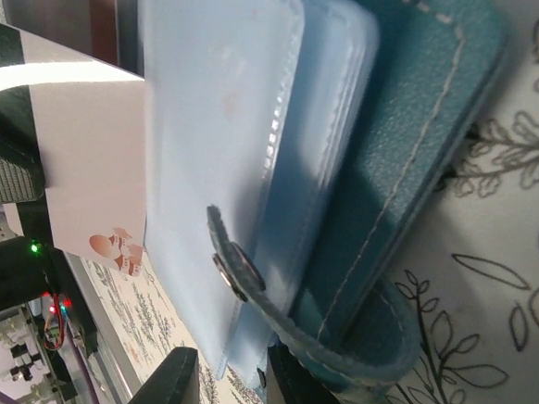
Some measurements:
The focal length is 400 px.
Which way, up or down in the wrist camera picture, should the jaws move so they point straight at the pale VIP card?
=> up
Along the gripper's pointing direction, how far is the fingertip plane from the pale VIP card? Measure in m. Leave out the unit.
=> 0.036
how far left or right do the fingers have to go to be in line with the pale VIP card
Measure in m.
=> left: 0.041
